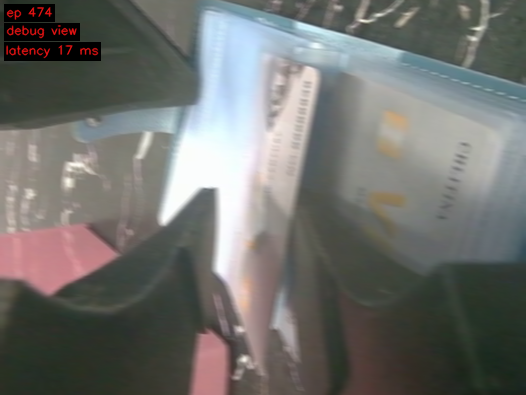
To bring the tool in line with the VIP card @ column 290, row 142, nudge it right.
